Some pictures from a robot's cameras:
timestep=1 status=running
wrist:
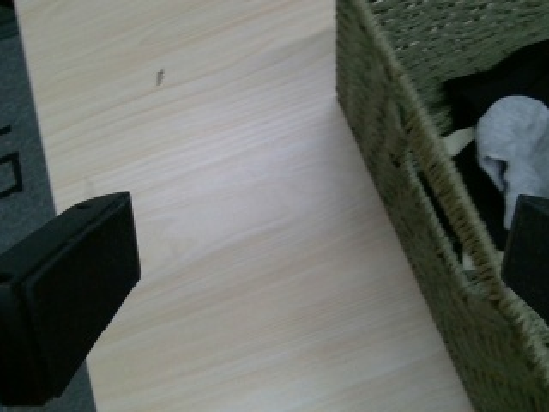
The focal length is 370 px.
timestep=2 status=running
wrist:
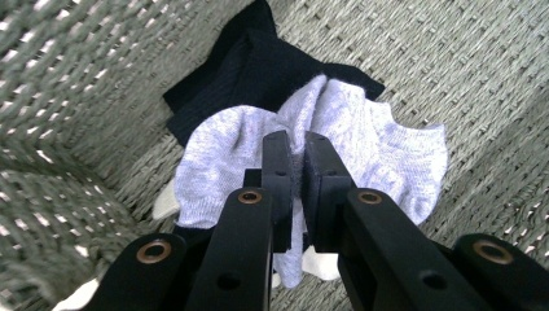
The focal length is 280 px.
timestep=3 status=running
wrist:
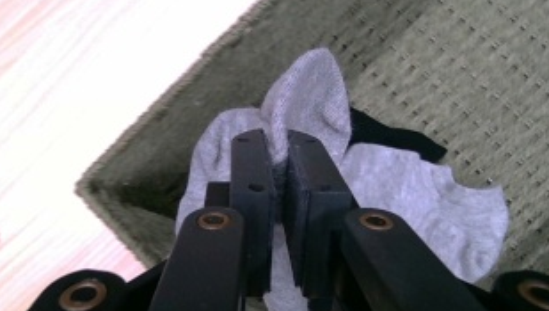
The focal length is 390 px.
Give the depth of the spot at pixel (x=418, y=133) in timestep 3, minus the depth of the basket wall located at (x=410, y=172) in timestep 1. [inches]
3.2in
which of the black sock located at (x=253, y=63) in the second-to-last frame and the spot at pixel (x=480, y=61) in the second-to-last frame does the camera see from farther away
the spot at pixel (x=480, y=61) in the second-to-last frame
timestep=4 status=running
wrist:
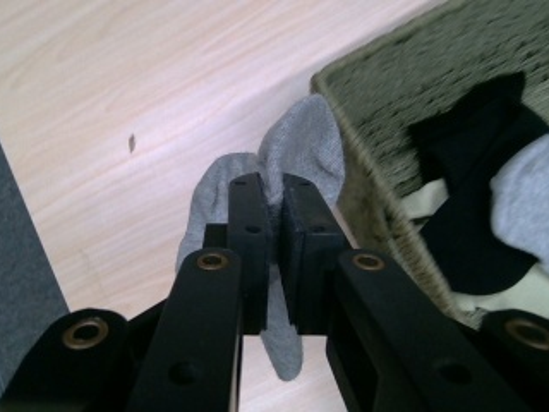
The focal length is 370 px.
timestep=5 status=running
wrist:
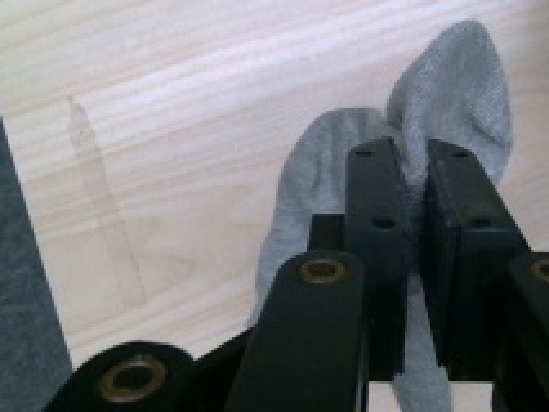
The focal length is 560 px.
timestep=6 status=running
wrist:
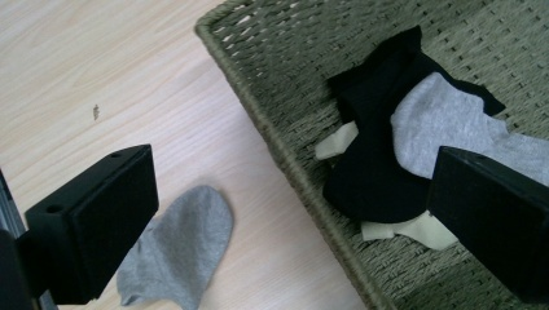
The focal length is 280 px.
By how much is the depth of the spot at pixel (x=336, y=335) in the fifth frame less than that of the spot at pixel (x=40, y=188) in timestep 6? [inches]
8.2in
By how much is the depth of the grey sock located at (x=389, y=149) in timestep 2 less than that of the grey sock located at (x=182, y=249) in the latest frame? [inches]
2.8in
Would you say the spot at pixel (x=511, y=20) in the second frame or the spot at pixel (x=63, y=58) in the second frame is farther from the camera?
the spot at pixel (x=511, y=20) in the second frame
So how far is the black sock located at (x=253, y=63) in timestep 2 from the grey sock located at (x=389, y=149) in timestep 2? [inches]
3.6in
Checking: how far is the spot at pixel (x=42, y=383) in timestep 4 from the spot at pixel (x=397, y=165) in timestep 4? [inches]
11.3in
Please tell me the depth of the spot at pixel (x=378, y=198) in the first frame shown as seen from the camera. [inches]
10.6in
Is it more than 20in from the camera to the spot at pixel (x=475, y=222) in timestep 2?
no
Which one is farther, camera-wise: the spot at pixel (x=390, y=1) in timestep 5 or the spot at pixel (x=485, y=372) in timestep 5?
the spot at pixel (x=390, y=1) in timestep 5
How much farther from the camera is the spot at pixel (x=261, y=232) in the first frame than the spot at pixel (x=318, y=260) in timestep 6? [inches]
1.5in
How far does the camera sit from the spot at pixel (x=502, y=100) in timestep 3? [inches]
11.6in
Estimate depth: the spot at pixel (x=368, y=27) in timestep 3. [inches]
12.0in
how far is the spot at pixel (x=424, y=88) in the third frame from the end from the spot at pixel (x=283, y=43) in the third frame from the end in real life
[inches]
4.8in
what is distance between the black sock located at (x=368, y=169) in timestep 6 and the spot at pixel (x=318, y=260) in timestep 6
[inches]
3.6in
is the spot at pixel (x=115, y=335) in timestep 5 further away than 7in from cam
yes
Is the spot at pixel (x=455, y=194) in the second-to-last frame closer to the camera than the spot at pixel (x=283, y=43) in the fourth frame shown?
yes
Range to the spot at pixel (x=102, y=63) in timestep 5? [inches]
9.6in
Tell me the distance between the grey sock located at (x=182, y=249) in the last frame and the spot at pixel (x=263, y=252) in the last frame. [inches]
2.7in
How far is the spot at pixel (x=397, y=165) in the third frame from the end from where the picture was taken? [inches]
11.8in
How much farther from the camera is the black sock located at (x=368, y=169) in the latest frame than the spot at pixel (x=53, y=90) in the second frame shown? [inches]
2.3in
